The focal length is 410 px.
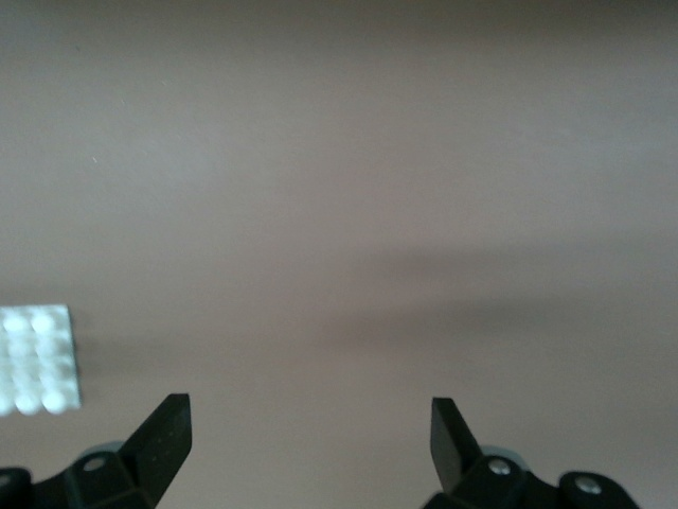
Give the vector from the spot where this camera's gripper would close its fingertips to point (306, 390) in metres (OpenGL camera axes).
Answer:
(-0.033, -0.110, -0.353)

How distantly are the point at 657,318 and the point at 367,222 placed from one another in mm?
389

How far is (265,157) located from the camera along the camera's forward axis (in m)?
0.475

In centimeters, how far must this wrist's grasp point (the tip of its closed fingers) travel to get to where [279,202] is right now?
34.8

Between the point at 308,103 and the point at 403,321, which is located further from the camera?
the point at 403,321

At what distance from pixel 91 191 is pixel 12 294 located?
16.2 centimetres

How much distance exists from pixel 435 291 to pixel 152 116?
0.391m

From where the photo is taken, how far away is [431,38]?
0.461m

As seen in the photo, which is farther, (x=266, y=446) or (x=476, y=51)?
(x=266, y=446)

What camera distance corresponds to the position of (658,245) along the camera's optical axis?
50.1 cm

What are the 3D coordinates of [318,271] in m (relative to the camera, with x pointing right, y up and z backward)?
(-0.028, -0.019, -0.495)

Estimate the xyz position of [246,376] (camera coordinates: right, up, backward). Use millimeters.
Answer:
(-119, -151, -512)

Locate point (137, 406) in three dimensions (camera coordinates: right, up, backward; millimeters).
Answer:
(-258, -190, -514)

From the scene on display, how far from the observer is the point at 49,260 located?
48.6 cm

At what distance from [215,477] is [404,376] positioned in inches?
10.98

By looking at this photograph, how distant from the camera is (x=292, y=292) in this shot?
19.62 inches

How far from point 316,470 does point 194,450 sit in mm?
159

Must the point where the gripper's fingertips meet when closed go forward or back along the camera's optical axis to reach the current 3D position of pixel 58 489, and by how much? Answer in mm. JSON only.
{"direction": "back", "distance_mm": 62}

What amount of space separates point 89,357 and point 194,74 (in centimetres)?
36.4

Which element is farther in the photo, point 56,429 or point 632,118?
point 56,429

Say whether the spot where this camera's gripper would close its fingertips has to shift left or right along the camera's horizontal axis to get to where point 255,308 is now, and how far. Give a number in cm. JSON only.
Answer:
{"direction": "left", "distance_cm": 9.4}

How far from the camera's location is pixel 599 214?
1.622ft

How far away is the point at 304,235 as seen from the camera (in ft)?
1.604

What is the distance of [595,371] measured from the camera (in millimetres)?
522

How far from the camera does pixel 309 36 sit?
0.458 metres
